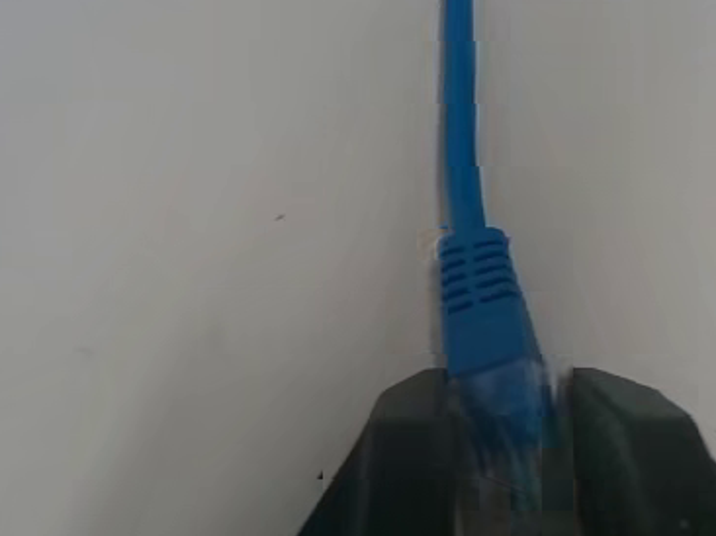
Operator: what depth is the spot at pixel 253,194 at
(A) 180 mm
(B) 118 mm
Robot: B
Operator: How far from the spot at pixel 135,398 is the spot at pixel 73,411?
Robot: 8 mm
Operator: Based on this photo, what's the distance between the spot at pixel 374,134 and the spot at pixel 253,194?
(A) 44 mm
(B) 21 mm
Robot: B
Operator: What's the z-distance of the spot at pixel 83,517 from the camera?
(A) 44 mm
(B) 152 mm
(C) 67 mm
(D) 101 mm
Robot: D
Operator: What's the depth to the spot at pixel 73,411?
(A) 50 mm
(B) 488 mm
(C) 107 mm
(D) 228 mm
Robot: C
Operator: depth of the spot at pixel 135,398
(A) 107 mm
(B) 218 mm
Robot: A
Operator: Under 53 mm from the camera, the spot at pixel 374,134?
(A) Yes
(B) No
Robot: B
